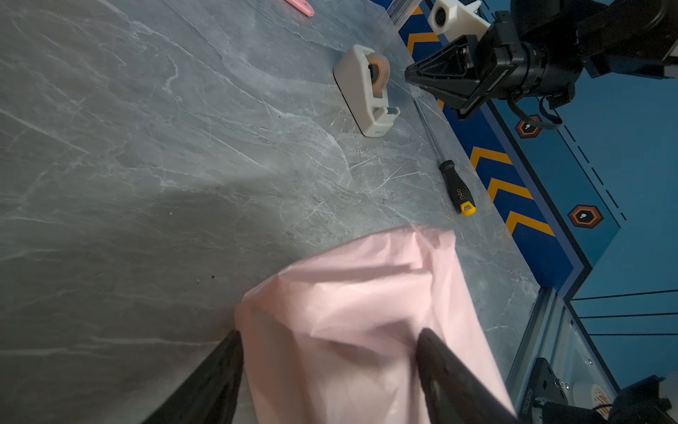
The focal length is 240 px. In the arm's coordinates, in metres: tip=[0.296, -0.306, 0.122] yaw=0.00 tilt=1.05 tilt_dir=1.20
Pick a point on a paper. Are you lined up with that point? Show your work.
Paper: pixel (348, 293)
Spot straight below the gripper: (328, 345)
Offset right in the picture ≈ -0.003 m
Offset up in the picture ≈ 0.015 m
Picture right, in the arm's axes = (cos(yaw), sin(yaw)) = (cos(0.00), sin(0.00)) = (1.000, 0.000)
Picture up, in the arm's axes = (-sin(yaw), cos(yaw)) = (0.000, 1.000)
Move = offset right × picture right + offset up × picture up = -0.003 × (1.000, 0.000) + 0.015 × (0.000, 1.000) = (-0.003, 0.015) m
Goal = tip + move = (0.296, -0.306) + (-0.003, 0.015) = (0.293, -0.291) m
Distance to move = √((-0.003)² + 0.015²) = 0.015 m
Lined up (within 0.02 m)? 0.015 < 0.02, so yes
